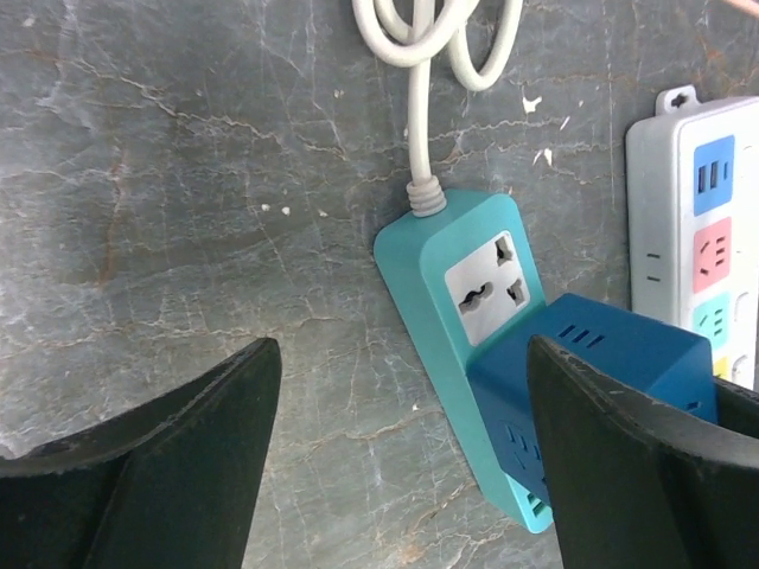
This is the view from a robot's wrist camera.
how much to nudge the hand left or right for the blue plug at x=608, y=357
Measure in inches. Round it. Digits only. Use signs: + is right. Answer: 3
